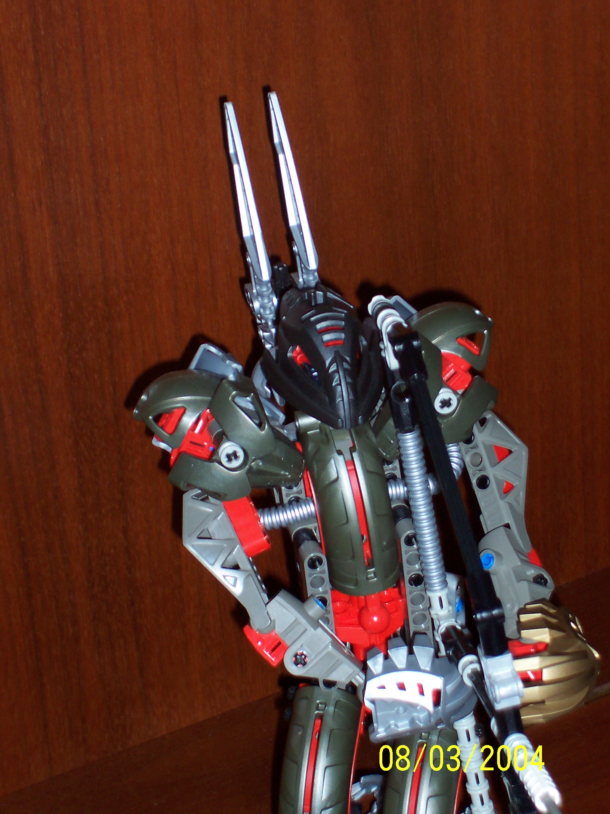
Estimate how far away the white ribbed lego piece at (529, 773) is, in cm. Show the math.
Edges: (510, 734), (556, 813)
Actual span ≈ 2.7 cm
Apparent span = sqrt((556 - 510)^2 + (813 - 734)^2) = 91 px
Focal length ≈ 2620 px
Distance from the camera = focal length * actual span / apparent span = 2620 * 2.7 / 91 = 77.7 cm
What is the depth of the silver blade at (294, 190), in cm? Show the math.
Edges: (275, 92), (311, 286)
Actual span ≈ 6.0 cm
Apparent span = sqrt((311 - 275)^2 + (286 - 92)^2) = 197 px
Distance from the camera = focal length * actual span / apparent span = 2620 * 6.0 / 197 = 79.8 cm
